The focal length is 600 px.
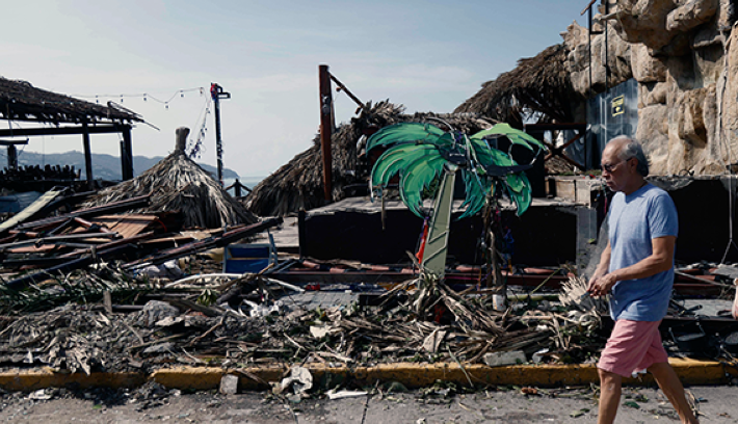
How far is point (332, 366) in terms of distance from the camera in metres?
4.82

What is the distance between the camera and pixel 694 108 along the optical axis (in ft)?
35.3

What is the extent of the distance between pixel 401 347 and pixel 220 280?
3435 mm

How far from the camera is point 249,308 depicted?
6653mm

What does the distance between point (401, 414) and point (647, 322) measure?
72.2 inches

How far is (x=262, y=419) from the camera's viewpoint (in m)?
4.20

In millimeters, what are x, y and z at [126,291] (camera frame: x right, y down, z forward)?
(-2662, 888, 6890)

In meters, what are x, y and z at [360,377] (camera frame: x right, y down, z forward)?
(-0.06, 1.31, 4.73)

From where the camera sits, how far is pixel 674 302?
5.53 metres

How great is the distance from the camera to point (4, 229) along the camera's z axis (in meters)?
10.7

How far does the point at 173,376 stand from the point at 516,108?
56.0ft

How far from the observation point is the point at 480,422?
12.9 ft

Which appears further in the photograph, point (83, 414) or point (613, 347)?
point (83, 414)

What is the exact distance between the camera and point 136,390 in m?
4.90

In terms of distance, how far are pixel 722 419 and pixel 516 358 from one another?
1.52 meters

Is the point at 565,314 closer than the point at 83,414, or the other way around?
the point at 83,414

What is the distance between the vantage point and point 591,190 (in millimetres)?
8743

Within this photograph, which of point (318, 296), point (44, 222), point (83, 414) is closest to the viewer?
point (83, 414)

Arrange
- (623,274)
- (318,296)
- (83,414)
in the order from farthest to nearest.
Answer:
(318,296) → (83,414) → (623,274)

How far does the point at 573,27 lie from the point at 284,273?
48.8ft

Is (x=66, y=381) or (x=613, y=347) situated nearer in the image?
(x=613, y=347)

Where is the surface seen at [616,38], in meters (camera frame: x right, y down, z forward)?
(6.45, -4.49, 15.42)

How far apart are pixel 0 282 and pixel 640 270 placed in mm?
6502
